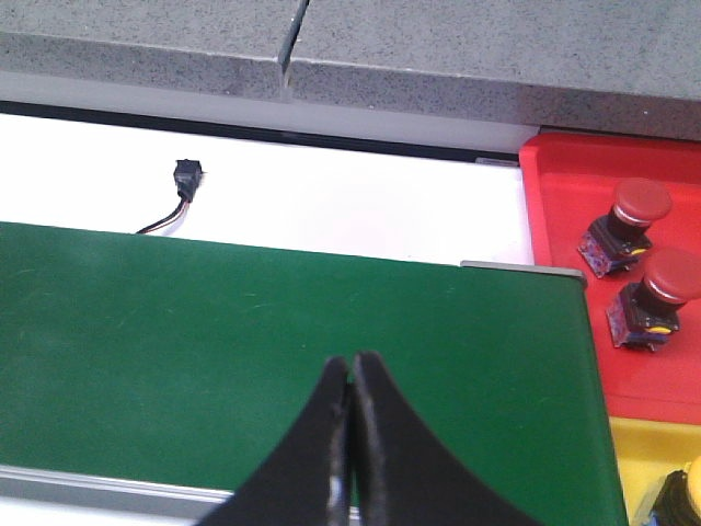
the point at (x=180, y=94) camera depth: 48 centimetres
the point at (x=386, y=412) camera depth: 9 centimetres
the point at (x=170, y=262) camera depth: 34 centimetres
